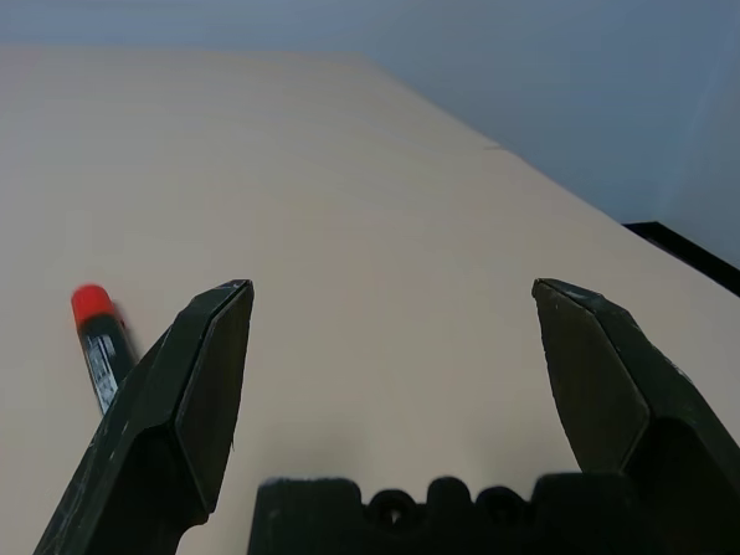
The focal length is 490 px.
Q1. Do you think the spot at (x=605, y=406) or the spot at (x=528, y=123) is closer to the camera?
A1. The spot at (x=605, y=406).

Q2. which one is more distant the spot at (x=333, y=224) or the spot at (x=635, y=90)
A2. The spot at (x=635, y=90).

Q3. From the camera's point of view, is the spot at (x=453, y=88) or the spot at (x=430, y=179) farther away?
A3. The spot at (x=453, y=88).

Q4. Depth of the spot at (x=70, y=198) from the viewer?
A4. Roughly 34.4 cm.

